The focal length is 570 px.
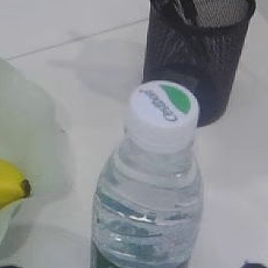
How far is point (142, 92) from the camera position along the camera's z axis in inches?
10.14

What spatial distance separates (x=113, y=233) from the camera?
0.290 metres

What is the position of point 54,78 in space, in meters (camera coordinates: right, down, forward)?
(-0.074, -0.051, 0.529)

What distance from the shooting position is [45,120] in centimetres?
42.1

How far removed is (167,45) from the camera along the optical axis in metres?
0.453

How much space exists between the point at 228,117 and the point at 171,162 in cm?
26.2

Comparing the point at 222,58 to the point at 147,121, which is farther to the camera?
the point at 222,58

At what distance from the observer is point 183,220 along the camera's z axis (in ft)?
0.932

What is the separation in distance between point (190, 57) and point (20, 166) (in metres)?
0.155

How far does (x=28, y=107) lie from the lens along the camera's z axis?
0.435 metres

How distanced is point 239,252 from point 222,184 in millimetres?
63

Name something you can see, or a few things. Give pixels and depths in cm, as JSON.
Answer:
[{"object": "bottle", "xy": [148, 214], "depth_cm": 27.7}]

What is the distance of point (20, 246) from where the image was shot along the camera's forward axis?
400mm

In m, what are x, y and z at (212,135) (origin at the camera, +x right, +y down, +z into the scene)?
(0.068, 0.002, 0.494)

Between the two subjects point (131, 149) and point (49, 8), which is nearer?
point (131, 149)

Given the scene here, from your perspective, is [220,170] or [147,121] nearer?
[147,121]

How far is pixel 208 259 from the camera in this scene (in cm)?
40.7

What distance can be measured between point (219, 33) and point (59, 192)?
17.0 cm
